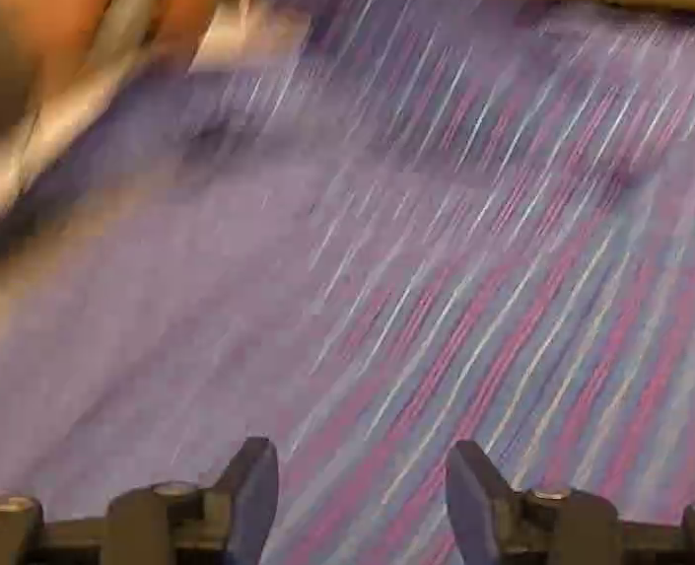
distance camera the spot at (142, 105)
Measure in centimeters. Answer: 61.0cm
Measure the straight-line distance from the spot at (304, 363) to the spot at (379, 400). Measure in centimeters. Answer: 5.1cm
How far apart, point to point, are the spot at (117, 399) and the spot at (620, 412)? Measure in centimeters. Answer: 25.3cm
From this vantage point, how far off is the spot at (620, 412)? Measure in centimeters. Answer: 29.1cm
